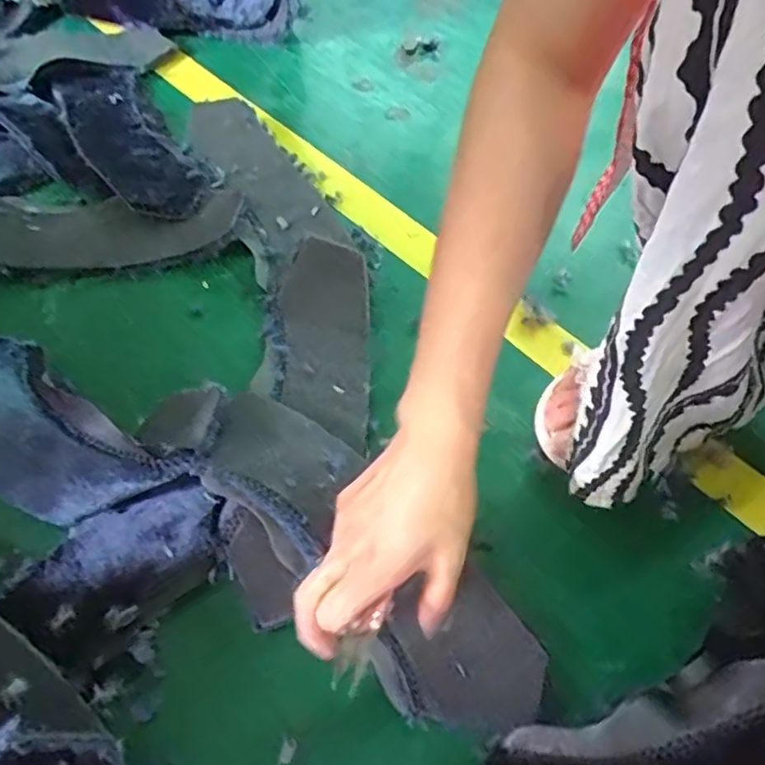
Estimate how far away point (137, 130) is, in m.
0.647
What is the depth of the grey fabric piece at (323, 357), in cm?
53.2
